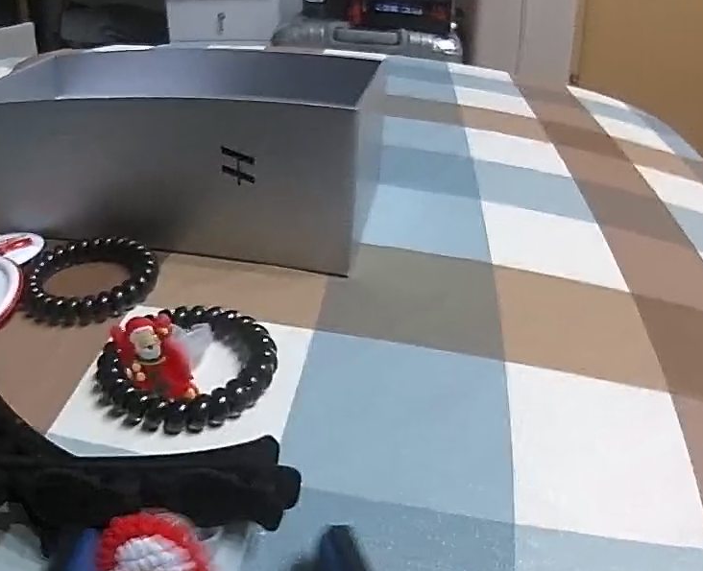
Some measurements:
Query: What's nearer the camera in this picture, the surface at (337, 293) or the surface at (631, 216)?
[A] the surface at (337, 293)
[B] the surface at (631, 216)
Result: [A] the surface at (337, 293)
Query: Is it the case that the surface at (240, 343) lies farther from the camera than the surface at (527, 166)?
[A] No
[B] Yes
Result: [A] No
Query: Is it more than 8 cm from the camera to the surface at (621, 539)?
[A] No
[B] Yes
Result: [B] Yes
